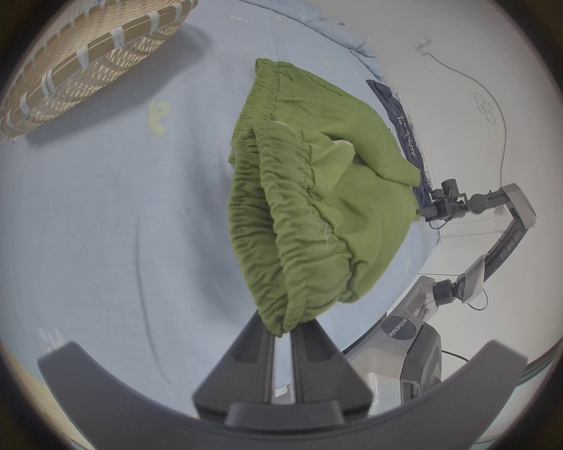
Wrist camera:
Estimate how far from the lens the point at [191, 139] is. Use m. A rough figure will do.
0.11
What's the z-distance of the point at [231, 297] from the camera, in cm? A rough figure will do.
11
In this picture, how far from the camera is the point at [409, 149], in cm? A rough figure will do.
45
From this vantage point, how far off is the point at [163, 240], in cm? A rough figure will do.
9
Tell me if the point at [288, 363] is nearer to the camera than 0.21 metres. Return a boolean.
true
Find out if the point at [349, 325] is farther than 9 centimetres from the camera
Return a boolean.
true
